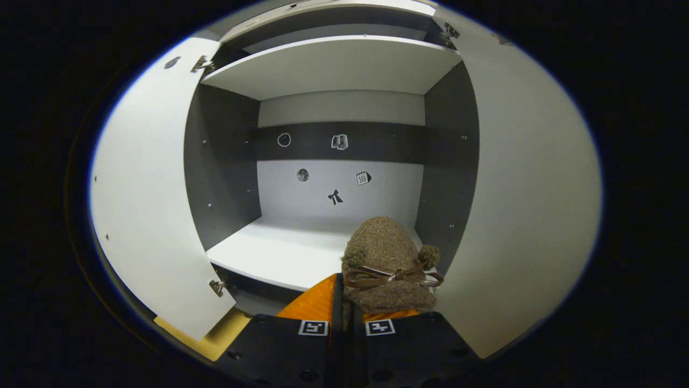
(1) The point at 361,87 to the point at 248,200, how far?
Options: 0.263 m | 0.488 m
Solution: 0.488 m
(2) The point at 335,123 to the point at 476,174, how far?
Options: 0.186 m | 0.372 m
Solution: 0.372 m
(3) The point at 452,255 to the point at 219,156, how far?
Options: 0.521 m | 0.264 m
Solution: 0.521 m
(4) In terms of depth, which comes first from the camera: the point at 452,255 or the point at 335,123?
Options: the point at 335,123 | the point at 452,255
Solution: the point at 452,255
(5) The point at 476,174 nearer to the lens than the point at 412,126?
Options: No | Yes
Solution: Yes
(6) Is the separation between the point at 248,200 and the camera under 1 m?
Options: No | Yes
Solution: Yes
